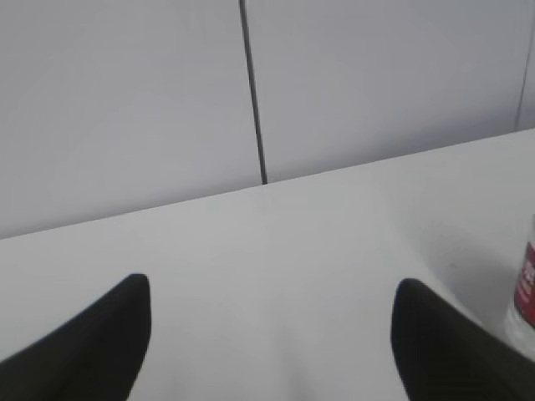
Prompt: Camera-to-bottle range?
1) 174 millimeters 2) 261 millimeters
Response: 2) 261 millimeters

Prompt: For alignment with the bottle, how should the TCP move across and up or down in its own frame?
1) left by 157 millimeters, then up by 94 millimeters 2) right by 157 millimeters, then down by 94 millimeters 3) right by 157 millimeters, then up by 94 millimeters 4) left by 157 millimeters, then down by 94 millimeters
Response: 2) right by 157 millimeters, then down by 94 millimeters

